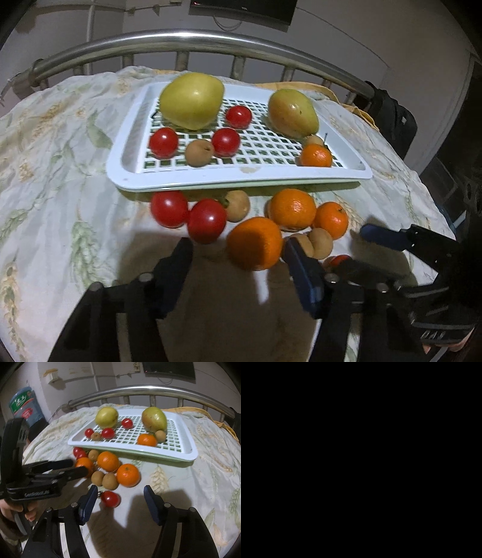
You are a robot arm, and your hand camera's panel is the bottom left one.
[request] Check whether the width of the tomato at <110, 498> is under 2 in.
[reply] yes
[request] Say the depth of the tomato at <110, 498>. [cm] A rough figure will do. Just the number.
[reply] 12
